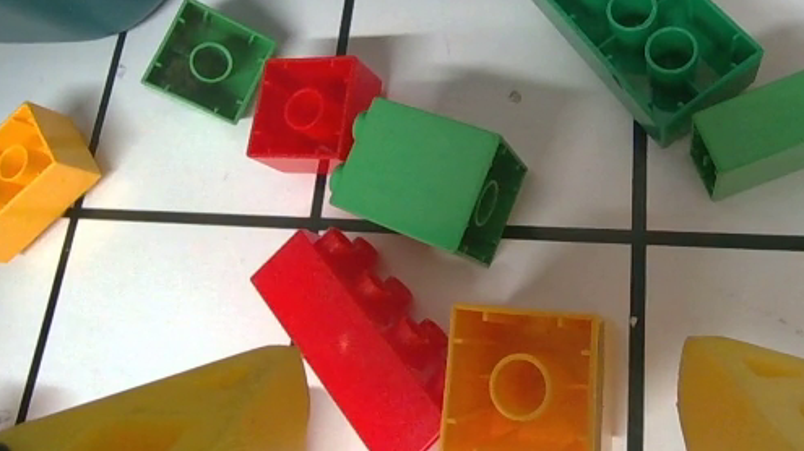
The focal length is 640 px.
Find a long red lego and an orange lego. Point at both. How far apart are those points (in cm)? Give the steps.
Long red lego: pixel (346, 344), depth ≈ 15.5 cm
Orange lego: pixel (522, 390), depth ≈ 13.7 cm
Gap across the image ≈ 4.1 cm
Depth gap = 15.5 - 13.7 = 1.8 cm
Straight-line distance = √(gap across the image² + depth gap²) = √(4.1² + 1.8²) = 4.5 cm
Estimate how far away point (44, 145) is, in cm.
21.5
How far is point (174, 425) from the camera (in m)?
0.069
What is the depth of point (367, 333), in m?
0.154
